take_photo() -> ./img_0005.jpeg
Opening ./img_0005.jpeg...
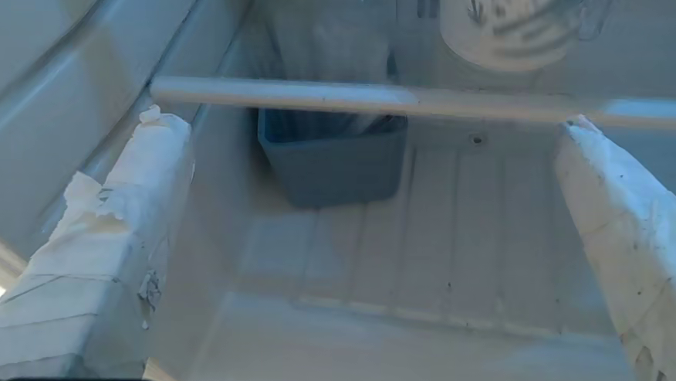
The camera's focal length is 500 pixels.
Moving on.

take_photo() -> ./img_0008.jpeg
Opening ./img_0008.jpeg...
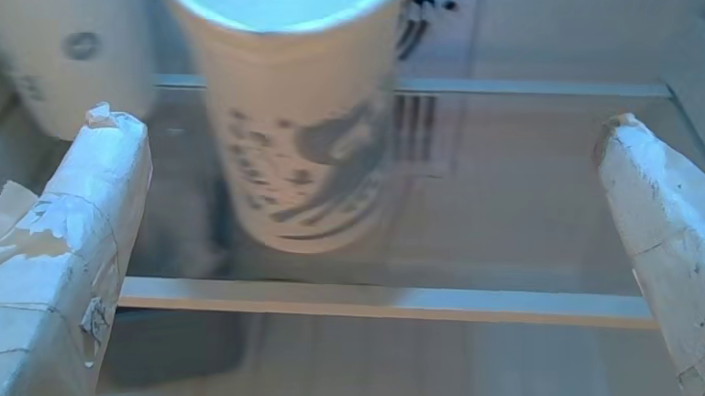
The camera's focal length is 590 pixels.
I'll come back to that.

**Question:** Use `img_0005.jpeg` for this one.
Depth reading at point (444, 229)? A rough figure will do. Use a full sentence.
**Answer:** The depth of point (444, 229) is 32 cm.

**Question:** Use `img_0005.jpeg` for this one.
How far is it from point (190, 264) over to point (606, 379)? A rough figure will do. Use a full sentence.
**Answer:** As the crow flies, point (190, 264) to point (606, 379) is 23 cm.

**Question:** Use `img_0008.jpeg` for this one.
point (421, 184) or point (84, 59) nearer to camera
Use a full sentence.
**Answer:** Out of point (421, 184) and point (84, 59), closest to the camera is point (84, 59).

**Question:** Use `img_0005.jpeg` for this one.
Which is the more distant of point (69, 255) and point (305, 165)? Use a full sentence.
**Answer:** Out of point (69, 255) and point (305, 165), the one further from the camera is point (305, 165).

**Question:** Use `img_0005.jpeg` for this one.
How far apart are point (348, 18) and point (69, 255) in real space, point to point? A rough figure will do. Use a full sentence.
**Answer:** Point (348, 18) and point (69, 255) are 20 cm apart.

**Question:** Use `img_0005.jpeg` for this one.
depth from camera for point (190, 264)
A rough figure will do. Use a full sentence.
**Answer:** The depth at point (190, 264) is 28 cm.

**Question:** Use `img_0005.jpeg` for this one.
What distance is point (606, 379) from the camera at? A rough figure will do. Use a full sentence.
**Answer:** The distance from the camera to point (606, 379) is 26 cm.

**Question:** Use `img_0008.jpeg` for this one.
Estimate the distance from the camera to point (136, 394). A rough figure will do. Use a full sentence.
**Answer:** Point (136, 394) lies at roughly 33 cm from the camera.

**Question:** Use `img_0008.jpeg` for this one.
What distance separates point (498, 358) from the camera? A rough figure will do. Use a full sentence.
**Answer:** Point (498, 358) is at a depth of 34 cm.

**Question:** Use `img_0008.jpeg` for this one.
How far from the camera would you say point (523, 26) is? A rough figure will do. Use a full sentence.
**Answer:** Point (523, 26) has a depth from the camera of 34 cm.

